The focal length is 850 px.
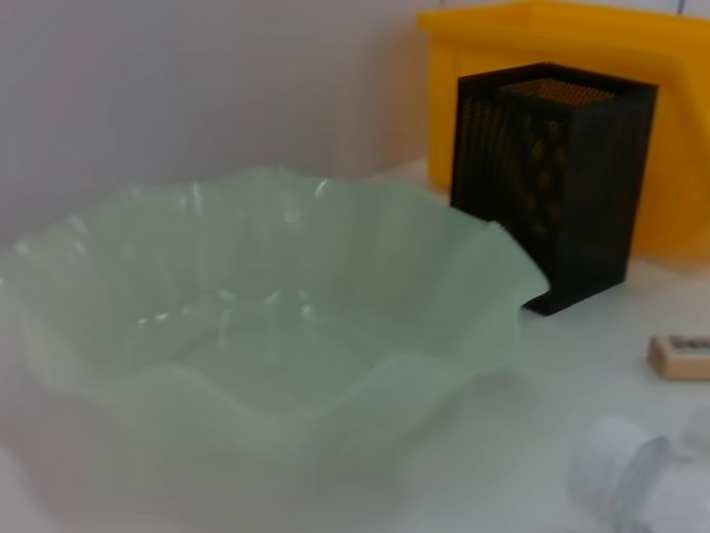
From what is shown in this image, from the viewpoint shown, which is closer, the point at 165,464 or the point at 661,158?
the point at 165,464

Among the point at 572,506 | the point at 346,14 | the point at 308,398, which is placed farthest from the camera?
the point at 346,14

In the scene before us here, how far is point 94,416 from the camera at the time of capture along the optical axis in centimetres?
34.8

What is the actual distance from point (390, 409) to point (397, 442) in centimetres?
2.5

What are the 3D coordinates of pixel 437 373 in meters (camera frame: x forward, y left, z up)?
(0.318, -0.031, -0.040)

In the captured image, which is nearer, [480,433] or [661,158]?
[480,433]

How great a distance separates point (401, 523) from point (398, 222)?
173mm

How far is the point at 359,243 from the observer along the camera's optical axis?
439 millimetres

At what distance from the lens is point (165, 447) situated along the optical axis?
0.325m

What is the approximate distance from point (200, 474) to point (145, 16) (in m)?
0.260

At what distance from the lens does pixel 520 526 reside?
0.973 feet

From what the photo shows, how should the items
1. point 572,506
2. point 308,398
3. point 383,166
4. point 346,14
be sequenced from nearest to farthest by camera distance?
1. point 572,506
2. point 308,398
3. point 346,14
4. point 383,166

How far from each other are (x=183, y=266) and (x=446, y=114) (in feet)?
0.790

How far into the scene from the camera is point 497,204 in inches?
17.23

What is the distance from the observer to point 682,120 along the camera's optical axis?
462 mm

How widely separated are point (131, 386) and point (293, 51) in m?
0.304

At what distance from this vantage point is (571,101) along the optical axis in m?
0.464

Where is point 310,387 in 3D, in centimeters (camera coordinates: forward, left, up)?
(36.9, 1.9, -5.2)

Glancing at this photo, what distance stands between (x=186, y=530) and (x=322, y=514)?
46mm

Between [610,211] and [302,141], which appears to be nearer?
[610,211]

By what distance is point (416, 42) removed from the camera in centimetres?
62.8

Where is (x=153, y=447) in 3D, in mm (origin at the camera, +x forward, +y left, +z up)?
(329, 76, -69)

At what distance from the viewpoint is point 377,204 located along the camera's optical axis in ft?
1.436
